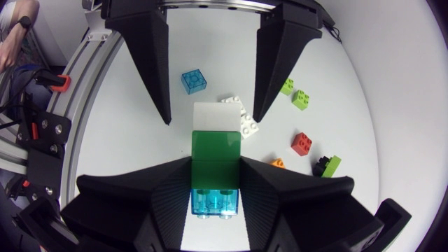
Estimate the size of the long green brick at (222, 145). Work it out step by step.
Physical size: about 3.1 cm
Endpoints: (192, 145), (240, 145)
Apparent size = 240 - 192 = 48 px
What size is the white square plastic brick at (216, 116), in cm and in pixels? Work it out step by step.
Physical size: about 3.0 cm
Endpoints: (193, 116), (239, 116)
Apparent size = 239 - 193 = 46 px
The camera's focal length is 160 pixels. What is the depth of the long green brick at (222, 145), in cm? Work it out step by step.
Depth = focal length * physical size / apparent size = 160 * 3.1 / 48 = 10.3 cm
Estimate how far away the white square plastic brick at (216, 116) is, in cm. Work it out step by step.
Depth = focal length * physical size / apparent size = 160 * 3.0 / 46 = 10.4 cm
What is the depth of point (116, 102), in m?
0.220
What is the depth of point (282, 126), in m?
0.282
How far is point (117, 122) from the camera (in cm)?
21.0
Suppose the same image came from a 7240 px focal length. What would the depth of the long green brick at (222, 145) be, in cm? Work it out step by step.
Depth = focal length * physical size / apparent size = 7240 * 3.1 / 48 = 467.6 cm
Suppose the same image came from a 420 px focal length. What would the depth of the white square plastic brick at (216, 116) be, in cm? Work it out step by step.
Depth = focal length * physical size / apparent size = 420 * 3.0 / 46 = 27.4 cm
